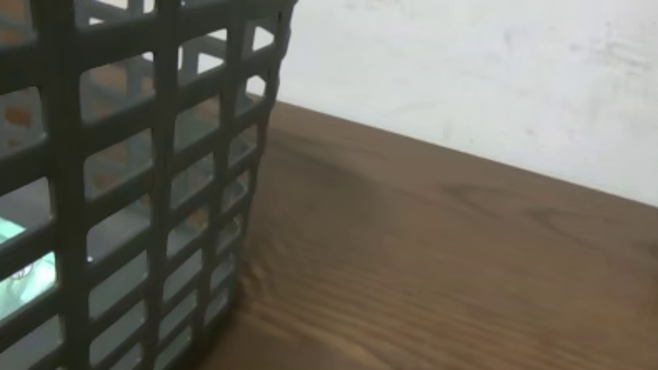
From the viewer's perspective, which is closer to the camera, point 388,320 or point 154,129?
point 154,129

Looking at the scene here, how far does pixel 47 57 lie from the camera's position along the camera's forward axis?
0.12 m

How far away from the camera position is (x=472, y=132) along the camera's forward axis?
1.969ft

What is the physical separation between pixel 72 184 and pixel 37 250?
0.02 m

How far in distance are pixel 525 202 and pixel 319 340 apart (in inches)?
11.34

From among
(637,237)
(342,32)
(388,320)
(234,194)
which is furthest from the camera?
(342,32)

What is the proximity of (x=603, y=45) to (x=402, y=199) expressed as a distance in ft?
0.84

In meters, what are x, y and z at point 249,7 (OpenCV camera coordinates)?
(-0.027, -0.061, 0.193)

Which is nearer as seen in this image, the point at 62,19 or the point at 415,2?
the point at 62,19

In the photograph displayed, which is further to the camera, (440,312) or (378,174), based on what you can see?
(378,174)

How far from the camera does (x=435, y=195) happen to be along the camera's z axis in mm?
514

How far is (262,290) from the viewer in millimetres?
372

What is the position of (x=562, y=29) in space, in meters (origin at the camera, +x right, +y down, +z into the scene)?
(0.234, -0.157, 0.527)

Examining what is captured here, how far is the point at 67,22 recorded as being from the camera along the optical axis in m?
0.12

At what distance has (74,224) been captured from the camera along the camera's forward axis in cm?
15.3

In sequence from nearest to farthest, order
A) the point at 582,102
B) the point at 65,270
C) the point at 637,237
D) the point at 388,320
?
the point at 65,270 < the point at 388,320 < the point at 637,237 < the point at 582,102

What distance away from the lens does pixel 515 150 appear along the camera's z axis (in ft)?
1.94

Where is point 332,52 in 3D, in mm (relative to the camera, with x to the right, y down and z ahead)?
(6, -147, 618)

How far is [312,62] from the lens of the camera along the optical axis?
63.1 cm

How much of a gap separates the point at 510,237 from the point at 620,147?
195 mm

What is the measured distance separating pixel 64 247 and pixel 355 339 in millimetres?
223

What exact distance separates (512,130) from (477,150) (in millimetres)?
45

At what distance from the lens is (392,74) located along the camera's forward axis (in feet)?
1.98
